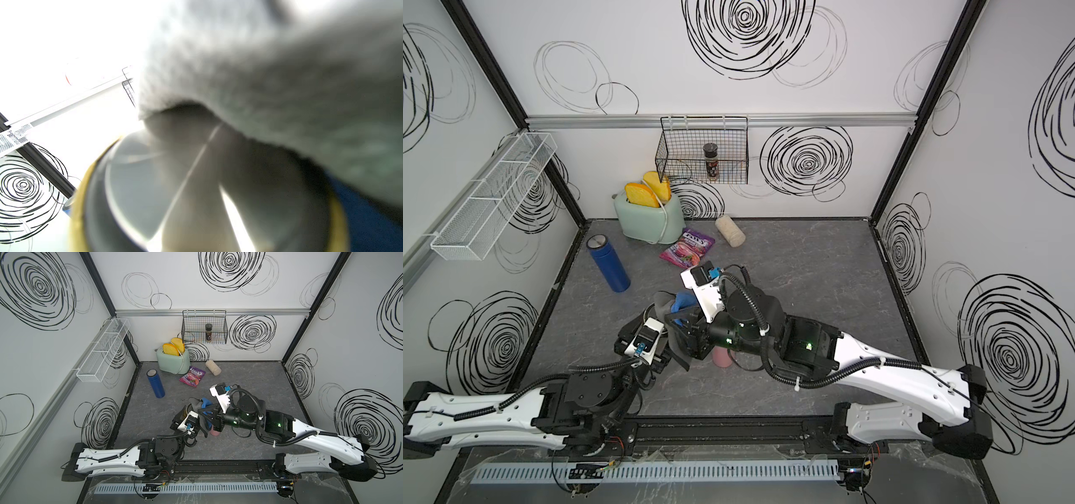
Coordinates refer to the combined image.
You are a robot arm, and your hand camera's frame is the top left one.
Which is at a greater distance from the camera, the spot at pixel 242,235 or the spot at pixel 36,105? spot at pixel 36,105
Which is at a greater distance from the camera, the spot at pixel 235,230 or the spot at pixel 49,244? spot at pixel 49,244
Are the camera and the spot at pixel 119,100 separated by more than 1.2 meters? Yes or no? No.
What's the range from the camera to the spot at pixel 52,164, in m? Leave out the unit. 0.583
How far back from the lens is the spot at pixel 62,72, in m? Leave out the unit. 0.517
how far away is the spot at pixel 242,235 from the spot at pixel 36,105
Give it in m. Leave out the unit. 0.751
